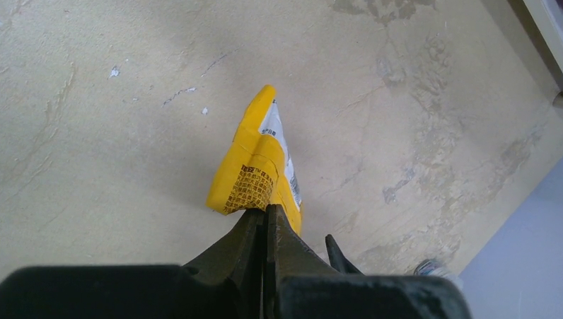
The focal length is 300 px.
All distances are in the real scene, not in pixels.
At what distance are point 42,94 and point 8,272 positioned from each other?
160 mm

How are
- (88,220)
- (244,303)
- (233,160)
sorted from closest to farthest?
(244,303)
(233,160)
(88,220)

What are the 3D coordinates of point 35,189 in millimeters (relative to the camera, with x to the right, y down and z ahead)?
(-188, 23, 231)

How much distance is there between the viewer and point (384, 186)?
392 millimetres

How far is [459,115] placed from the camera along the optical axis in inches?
15.25

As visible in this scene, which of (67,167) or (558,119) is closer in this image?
(67,167)

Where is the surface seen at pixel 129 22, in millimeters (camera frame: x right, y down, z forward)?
(-104, -93, 206)

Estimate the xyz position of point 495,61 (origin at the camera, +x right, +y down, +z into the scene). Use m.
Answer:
(0.263, -0.121, 0.368)

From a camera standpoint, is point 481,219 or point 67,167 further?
point 481,219

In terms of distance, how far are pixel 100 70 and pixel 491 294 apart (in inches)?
29.24

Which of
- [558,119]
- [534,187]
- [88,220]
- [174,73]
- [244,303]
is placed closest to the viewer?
[244,303]

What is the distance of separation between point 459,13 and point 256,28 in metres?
0.22

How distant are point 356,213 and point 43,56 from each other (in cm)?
34.9

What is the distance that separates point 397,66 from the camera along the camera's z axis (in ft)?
1.02

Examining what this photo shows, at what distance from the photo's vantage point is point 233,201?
13.3 cm

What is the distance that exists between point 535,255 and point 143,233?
2.236 ft

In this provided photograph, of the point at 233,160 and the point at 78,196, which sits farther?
the point at 78,196

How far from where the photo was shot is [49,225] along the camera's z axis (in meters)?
0.25

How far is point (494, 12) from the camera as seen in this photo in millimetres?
331

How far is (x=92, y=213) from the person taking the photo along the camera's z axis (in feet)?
0.84

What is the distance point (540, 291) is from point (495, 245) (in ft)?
0.33

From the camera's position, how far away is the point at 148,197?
27.1 cm

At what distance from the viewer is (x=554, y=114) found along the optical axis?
482mm
